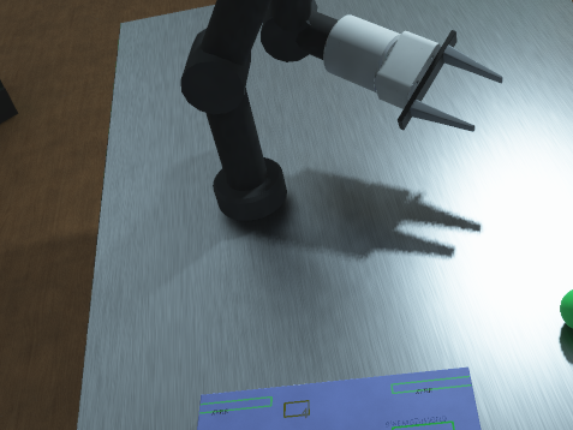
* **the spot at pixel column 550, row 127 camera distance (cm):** 88.8
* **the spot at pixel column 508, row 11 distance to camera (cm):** 110.2
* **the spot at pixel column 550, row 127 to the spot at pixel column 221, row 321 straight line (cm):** 46.9
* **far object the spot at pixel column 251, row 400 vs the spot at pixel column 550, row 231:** spot at pixel column 550, row 231
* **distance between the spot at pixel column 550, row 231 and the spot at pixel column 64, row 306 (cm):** 122.6
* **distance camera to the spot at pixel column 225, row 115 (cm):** 77.5
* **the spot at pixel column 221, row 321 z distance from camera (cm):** 76.1
